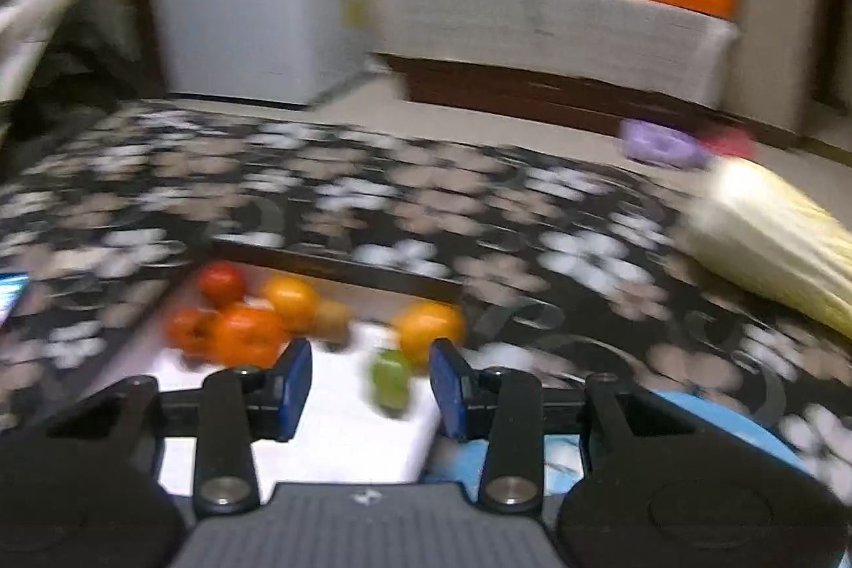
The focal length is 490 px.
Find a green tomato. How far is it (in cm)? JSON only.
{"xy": [389, 373], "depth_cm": 23.6}
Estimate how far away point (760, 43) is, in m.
1.350
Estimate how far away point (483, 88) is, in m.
1.719
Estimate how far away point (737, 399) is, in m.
0.214
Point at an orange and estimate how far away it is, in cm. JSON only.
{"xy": [429, 320], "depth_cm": 25.2}
